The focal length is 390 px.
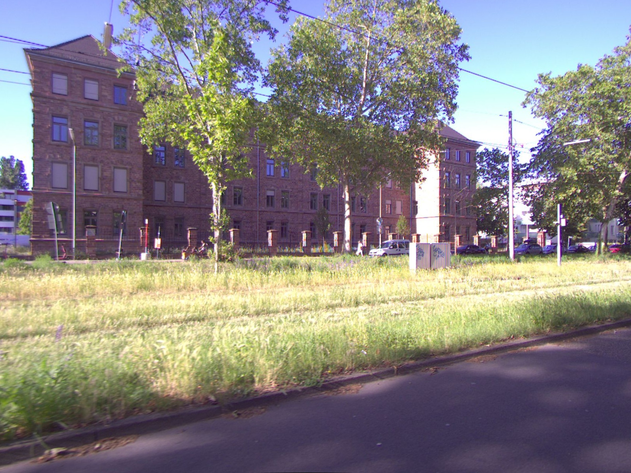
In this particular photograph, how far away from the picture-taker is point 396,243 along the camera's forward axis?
111 ft

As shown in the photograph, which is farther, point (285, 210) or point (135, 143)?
point (285, 210)

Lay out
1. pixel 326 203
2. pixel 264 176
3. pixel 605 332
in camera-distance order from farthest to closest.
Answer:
pixel 326 203 > pixel 264 176 > pixel 605 332

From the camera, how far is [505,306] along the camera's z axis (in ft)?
23.4

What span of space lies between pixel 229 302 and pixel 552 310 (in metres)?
5.87

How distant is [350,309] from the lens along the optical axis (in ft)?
25.3

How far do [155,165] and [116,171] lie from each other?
7189 mm

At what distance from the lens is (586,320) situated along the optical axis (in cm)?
691

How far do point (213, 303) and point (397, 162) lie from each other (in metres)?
23.3

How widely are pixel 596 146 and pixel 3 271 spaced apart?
50.6 m

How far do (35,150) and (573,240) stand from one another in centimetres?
8233

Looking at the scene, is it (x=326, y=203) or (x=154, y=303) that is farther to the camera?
(x=326, y=203)

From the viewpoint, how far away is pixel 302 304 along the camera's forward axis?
324 inches

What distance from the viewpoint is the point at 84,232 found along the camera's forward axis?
33385 mm

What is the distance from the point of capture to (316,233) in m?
52.6

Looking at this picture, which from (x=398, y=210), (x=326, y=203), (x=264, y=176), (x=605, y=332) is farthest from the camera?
(x=398, y=210)

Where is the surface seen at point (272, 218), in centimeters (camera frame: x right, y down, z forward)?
(-545, -221, 4925)

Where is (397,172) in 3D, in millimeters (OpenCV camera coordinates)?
(6085, -4595, 29146)

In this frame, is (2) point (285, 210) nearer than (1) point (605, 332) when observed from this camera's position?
No

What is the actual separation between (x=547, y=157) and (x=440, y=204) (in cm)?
2197

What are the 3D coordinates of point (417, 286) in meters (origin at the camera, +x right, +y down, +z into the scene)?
(2.78, 1.31, 10.71)

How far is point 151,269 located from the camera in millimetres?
11891

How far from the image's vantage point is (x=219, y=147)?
1385 centimetres
